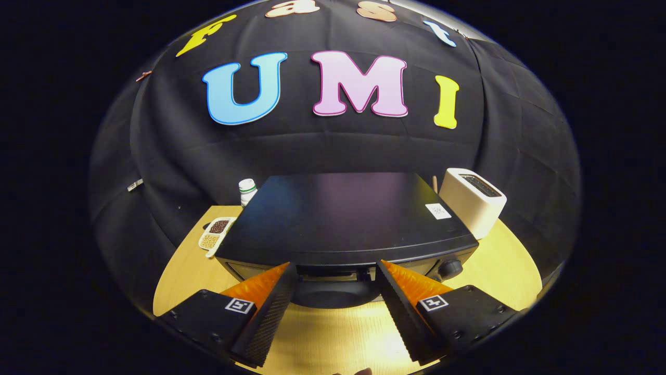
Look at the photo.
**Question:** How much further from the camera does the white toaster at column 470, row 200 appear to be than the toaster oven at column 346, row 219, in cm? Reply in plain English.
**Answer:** The front-to-back separation from the toaster oven at column 346, row 219 back to the white toaster at column 470, row 200 is 14.3 centimetres.

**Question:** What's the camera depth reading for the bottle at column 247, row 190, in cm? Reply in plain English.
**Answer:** The camera is separated from the bottle at column 247, row 190 by 29.4 centimetres.

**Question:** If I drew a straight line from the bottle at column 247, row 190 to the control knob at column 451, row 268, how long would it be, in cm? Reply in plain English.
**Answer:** The real-world distance between the bottle at column 247, row 190 and the control knob at column 451, row 268 is approximately 35.6 centimetres.

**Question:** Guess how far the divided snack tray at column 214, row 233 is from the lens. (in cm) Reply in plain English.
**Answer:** In camera coordinates, the divided snack tray at column 214, row 233 has a depth of 39.2 centimetres.

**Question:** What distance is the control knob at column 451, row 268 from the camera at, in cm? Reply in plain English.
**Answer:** From where the picture was taken, the control knob at column 451, row 268 is about 15.1 centimetres away.

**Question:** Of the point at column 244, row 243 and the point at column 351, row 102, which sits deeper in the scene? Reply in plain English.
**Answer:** In this photo, of the point at column 244, row 243 and the point at column 351, row 102, the more distant one is the point at column 351, row 102.

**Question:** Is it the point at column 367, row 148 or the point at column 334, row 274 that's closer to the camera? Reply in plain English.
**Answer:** Depth-wise, of the point at column 367, row 148 and the point at column 334, row 274, the nearer is the point at column 334, row 274.

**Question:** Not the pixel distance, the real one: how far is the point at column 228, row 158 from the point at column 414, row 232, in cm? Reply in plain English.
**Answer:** The distance from the point at column 228, row 158 to the point at column 414, row 232 is 64.4 centimetres.

